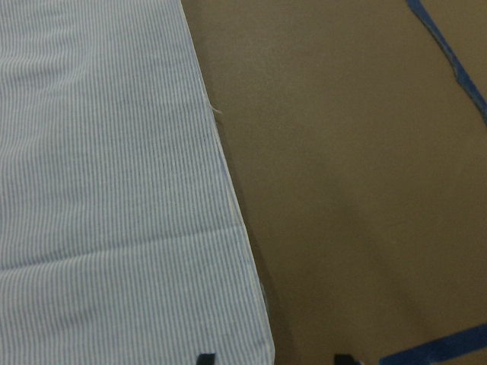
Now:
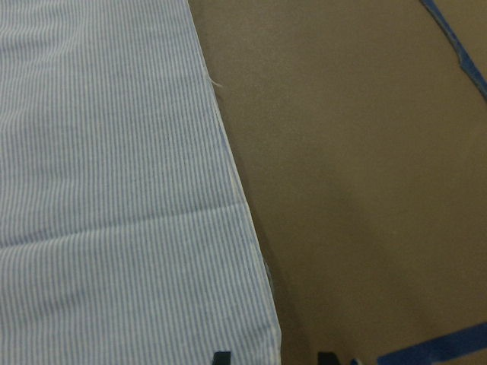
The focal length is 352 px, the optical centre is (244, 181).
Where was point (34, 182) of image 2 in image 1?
[49, 205]
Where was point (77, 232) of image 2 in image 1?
[88, 253]
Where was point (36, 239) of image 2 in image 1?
[52, 259]
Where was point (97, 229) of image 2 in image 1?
[107, 250]
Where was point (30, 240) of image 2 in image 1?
[46, 260]
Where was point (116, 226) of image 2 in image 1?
[124, 247]
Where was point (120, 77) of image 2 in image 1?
[126, 103]
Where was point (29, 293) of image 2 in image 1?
[46, 310]
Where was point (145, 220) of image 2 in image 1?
[151, 241]
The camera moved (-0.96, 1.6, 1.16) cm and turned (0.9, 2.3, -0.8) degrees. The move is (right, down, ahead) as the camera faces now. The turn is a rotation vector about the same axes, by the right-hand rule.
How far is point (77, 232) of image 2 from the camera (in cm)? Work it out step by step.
Same point in image 1: (88, 253)
Lens distortion: small
With the camera's turn undone = (88, 253) rotated by (-0.9, -2.3, 0.8) degrees = (69, 258)
Parallax in y = 258 − 232 = 26 px
Pixels from centre = 258 − 181 = 77 px
Depth = (focal length × move down − pixels from centre × move ahead) ÷ parallax = (352 × 1.6 − 77 × 1.16) ÷ 26 = (563.2 − 89.32) ÷ 26 = 473.88 ÷ 26 = 18.2 cm
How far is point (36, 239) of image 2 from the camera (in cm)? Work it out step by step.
Same point in image 1: (52, 259)
Lens distortion: small
With the camera's turn undone = (52, 259) rotated by (-0.9, -2.3, 0.8) degrees = (31, 264)
Parallax in y = 264 − 239 = 25 px
Pixels from centre = 264 − 181 = 83 px
Depth = (focal length × move down − pixels from centre × move ahead) ÷ parallax = (352 × 1.6 − 83 × 1.16) ÷ 25 = (563.2 − 96.28) ÷ 25 = 466.92 ÷ 25 = 18.7 cm
